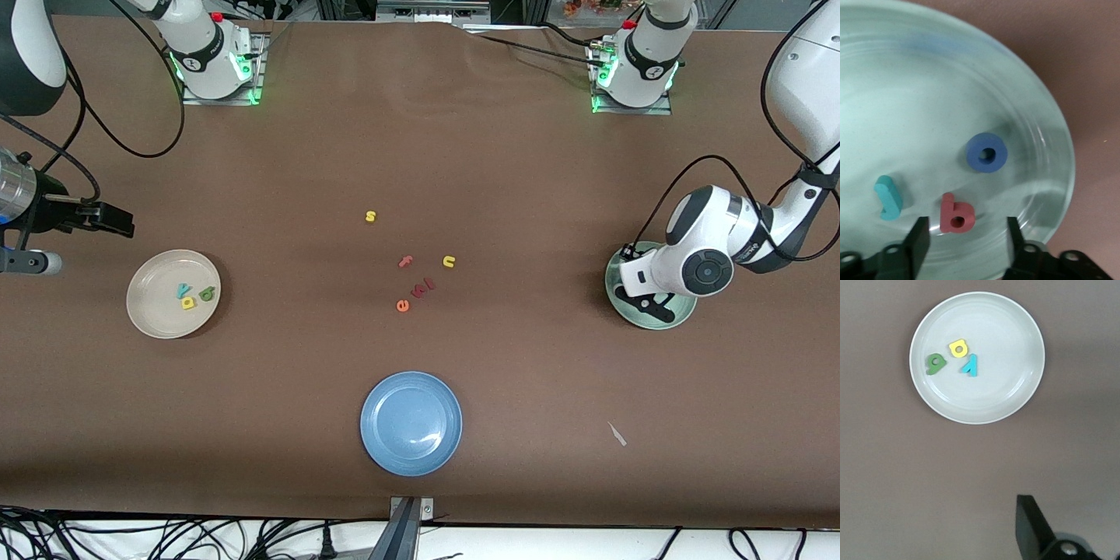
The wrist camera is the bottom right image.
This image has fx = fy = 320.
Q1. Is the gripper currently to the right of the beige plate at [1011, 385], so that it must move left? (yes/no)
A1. No.

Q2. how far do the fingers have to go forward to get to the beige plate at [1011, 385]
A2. Roughly 33.6cm.

